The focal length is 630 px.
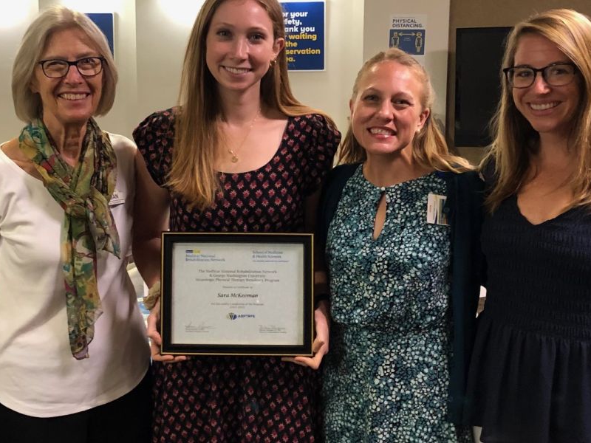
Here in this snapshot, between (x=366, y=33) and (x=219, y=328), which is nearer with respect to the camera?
(x=219, y=328)

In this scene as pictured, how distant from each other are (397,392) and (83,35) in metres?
1.18

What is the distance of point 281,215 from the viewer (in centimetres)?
164

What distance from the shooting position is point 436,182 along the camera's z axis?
167cm

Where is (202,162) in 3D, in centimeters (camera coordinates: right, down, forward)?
(-24, -15, 163)

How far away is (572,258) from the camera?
1385mm

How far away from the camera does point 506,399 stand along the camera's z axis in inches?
59.2

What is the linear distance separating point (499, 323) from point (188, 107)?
98cm

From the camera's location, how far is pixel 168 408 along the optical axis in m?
1.64

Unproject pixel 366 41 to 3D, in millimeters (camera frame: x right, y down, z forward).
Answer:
(677, -1705, 5927)

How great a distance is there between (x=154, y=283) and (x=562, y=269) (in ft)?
3.60

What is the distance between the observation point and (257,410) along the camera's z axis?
64.6 inches

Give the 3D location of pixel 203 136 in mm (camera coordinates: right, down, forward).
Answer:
(-245, -225, 1676)

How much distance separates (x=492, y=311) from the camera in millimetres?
1568

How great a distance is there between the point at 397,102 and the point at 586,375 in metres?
0.79

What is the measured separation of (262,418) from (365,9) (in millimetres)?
5011

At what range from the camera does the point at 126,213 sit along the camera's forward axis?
170 cm

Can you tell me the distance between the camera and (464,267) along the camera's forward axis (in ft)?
5.23

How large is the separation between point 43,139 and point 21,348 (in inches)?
19.6

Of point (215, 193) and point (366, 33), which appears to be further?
point (366, 33)

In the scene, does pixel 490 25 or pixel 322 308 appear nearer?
pixel 322 308
